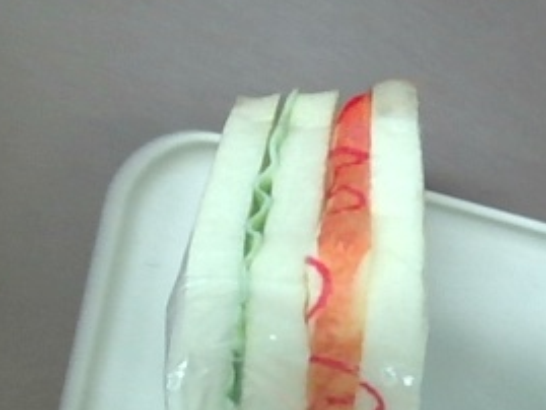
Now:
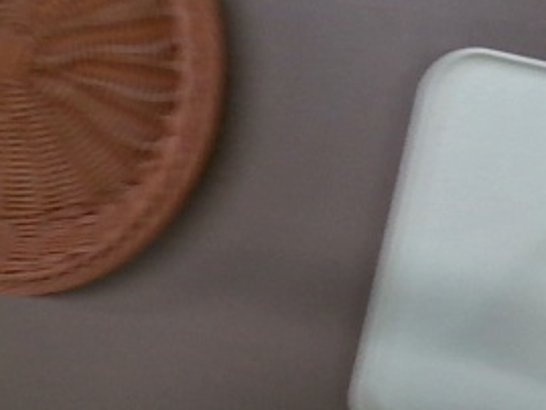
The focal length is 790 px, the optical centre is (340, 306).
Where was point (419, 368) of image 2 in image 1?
out of view
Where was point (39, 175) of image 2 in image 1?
out of view
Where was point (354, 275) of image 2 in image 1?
out of view
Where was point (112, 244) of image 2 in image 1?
out of view
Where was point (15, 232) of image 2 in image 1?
out of view
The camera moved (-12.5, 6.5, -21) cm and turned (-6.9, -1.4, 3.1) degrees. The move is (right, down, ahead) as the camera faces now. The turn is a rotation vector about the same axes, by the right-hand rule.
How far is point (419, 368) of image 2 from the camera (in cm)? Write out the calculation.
In image 1: out of view, so can't triangulate
Estimated depth ≈ 53.8 cm
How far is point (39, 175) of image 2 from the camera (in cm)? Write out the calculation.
In image 1: out of view, so can't triangulate
Estimated depth ≈ 52.3 cm
